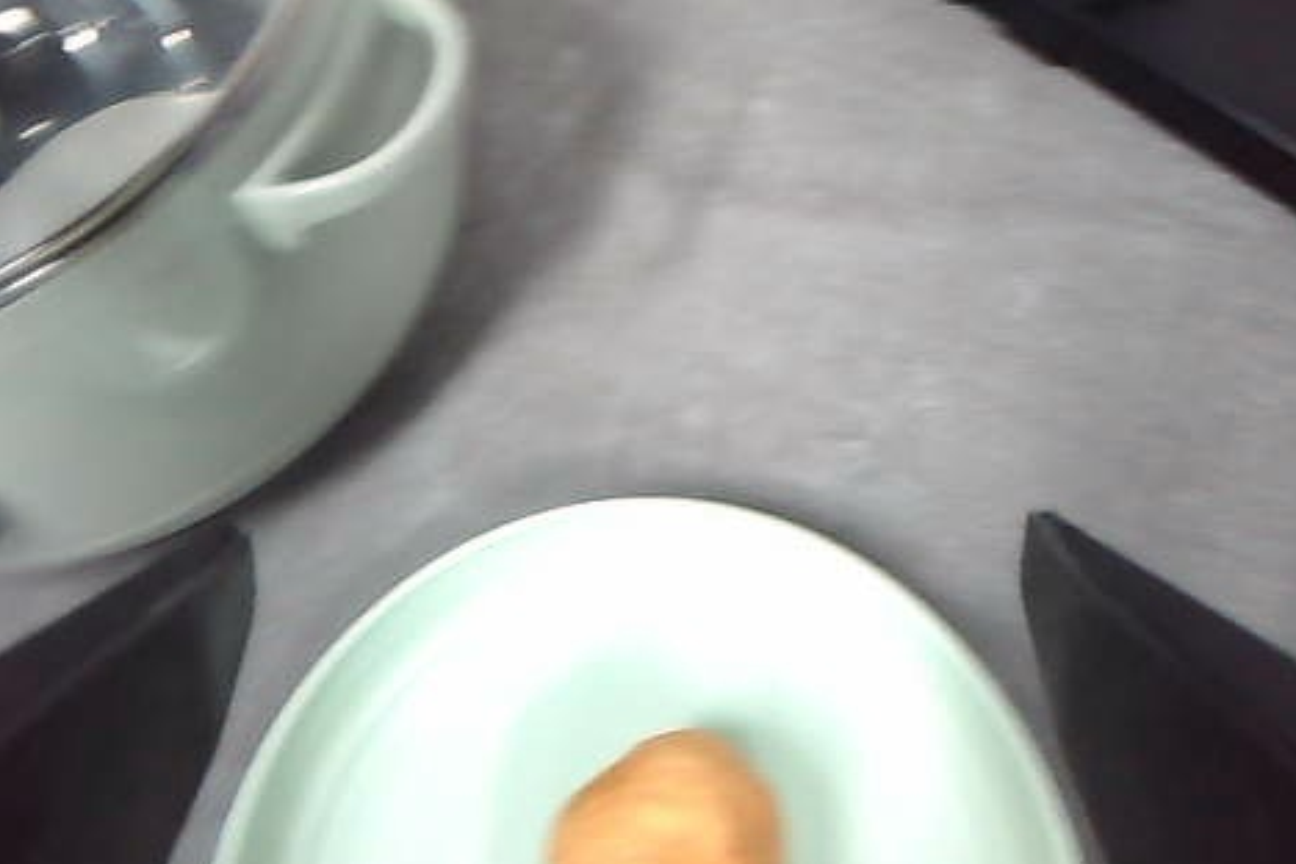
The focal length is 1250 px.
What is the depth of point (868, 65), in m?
0.439
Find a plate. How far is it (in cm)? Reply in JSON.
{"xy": [588, 630], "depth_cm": 33.9}
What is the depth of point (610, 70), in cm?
45.2
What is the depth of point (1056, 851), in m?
0.281
